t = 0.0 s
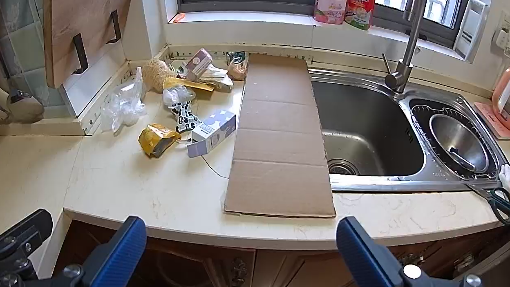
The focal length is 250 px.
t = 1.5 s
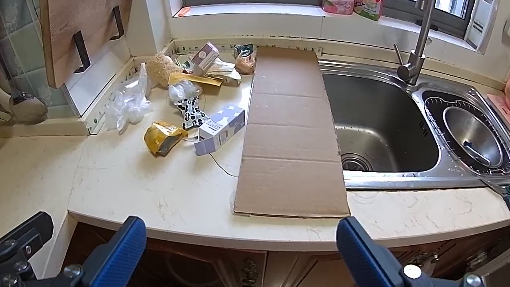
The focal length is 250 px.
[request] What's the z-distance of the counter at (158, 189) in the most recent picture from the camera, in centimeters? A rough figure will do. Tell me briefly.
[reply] 37 cm from the camera.
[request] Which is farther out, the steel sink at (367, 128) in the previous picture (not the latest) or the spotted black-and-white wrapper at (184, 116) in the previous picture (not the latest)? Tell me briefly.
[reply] The steel sink, I'd say.
